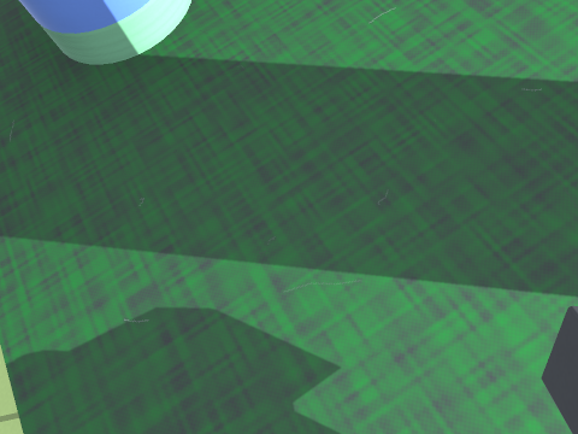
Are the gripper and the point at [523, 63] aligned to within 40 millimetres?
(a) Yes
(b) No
(b) No
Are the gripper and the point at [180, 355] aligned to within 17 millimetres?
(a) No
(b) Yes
(a) No
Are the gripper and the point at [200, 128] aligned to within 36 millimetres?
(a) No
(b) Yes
(b) Yes
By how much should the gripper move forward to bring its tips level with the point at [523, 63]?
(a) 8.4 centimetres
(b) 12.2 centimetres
(a) 8.4 centimetres
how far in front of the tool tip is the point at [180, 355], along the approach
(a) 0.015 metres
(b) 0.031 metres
(b) 0.031 metres
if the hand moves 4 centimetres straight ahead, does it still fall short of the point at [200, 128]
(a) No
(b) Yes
(b) Yes
